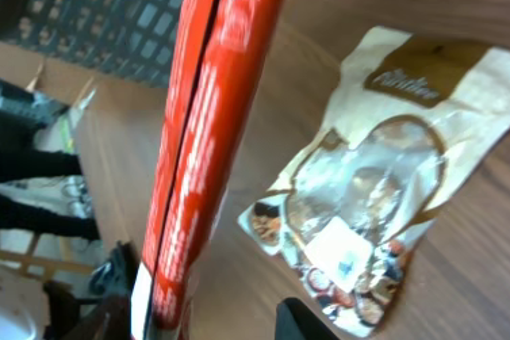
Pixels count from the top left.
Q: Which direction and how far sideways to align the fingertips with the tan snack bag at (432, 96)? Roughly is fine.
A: The lateral offset of the tan snack bag from the gripper fingertips is 16 cm right.
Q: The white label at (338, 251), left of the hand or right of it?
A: Horizontally, the white label at (338, 251) is offset from the gripper to the right.
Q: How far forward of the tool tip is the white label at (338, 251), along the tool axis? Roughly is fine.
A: For the fingertips to be even with the white label at (338, 251), the arm must advance 20 cm.
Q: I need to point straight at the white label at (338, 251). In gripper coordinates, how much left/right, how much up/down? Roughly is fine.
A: The in-plane displacement from the gripper axis to the white label at (338, 251) amounts to 10 cm right and 13 cm down.
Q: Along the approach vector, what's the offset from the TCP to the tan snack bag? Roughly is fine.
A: The tan snack bag lies ahead of the gripper tips, along the gripper axis, by 23 cm.
